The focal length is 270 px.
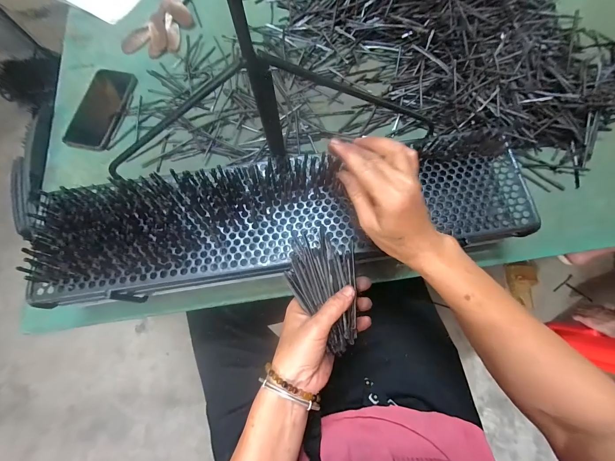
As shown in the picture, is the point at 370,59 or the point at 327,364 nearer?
the point at 327,364

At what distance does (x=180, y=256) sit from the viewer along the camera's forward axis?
12.55 inches

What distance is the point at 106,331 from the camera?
0.92 metres

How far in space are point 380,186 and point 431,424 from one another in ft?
0.95

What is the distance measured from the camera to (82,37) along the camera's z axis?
1.773 feet

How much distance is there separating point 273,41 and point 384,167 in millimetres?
445

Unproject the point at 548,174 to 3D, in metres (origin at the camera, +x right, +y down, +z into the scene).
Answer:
(0.385, -0.089, 0.425)

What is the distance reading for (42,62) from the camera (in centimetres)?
93.1

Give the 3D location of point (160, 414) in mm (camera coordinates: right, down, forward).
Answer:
(-489, 613, 886)

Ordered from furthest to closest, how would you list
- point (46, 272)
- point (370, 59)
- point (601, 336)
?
1. point (601, 336)
2. point (370, 59)
3. point (46, 272)

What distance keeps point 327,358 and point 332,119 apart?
0.39 m

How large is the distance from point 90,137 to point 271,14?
425 mm

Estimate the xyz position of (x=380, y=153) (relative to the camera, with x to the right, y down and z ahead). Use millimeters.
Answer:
(71, -76, 260)

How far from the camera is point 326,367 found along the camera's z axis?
0.28 metres

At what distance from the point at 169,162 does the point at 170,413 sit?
0.88 metres

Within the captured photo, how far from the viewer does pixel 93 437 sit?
2.934ft

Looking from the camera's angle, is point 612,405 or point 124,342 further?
point 124,342

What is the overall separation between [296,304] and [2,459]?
4.596ft

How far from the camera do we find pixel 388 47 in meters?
0.52

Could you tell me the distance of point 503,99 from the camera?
0.43 meters

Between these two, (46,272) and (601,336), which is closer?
(46,272)

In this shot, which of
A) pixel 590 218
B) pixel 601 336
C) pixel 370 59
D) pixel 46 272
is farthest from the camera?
pixel 601 336

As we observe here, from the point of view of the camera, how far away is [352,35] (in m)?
0.51
